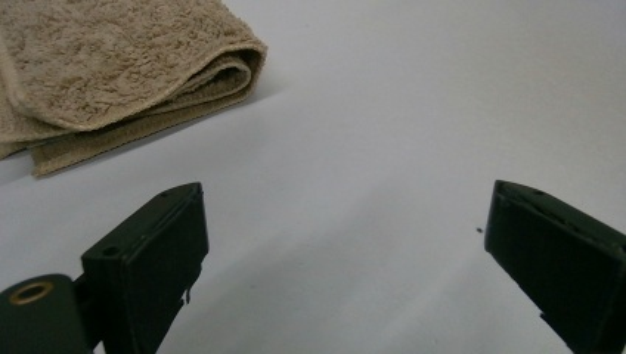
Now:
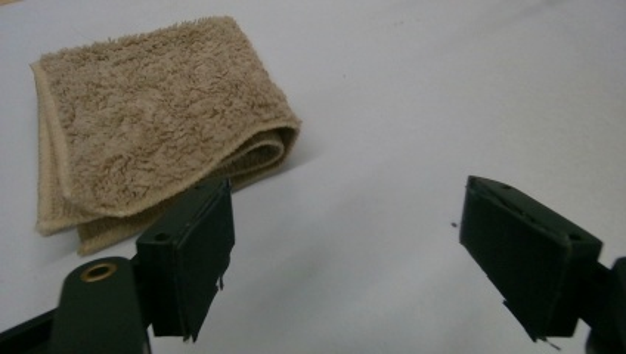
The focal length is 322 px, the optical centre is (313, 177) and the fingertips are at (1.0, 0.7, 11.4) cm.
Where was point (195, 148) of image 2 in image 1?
[160, 72]
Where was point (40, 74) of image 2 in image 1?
out of view
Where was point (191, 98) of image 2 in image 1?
[154, 31]
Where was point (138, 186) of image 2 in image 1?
[99, 102]
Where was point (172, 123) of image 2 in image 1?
[134, 51]
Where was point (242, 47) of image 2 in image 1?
out of view
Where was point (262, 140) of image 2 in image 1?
[228, 62]
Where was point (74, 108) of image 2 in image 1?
[24, 37]
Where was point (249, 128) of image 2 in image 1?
[215, 49]
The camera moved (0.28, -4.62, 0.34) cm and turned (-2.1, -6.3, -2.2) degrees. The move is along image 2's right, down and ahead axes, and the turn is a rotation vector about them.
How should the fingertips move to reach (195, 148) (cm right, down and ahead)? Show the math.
In image 1: (160, 72)
Lens distortion: small
With the camera's turn undone = (160, 72) rotated by (2.1, 6.3, 2.2) degrees = (204, 59)
Shift in y = 59 - 148 = -89 px
Pixels from centre = 59 - 177 = -118 px
Depth = (focal length * move down - pixels from centre * move ahead) / shift = (322 * (-4.62) - (-118) * 0.34) / (-89) = (-1487.64 - (-40.12)) / (-89) = -1447.52 / (-89) = 16.3 cm
Right of the camera = (x - centre x) * depth / focal length = (195 - 313) * 16.3 / 322 = -6.0 cm
Down from the camera = (y - centre y) * depth / focal length = (148 - 177) * 16.3 / 322 = -1.5 cm
From the fingertips = (right, down, depth) - fingertips = (-6.0, -1.5, 16.3) - (1.0, 0.7, 11.4) = (-7.0, -2.2, 4.9) cm
Between the fingers? no
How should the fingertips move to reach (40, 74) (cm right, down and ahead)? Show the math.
In image 1: out of view, so can't triangulate
Estimated depth ≈ 18.2 cm
Right of the camera ≈ -15.6 cm
Down from the camera ≈ -5.9 cm
From the fingertips = (right, down, depth) - fingertips = (-15.6, -5.9, 18.2) - (1.0, 0.7, 11.4) = (-16.6, -6.6, 6.8) cm
Between the fingers? no
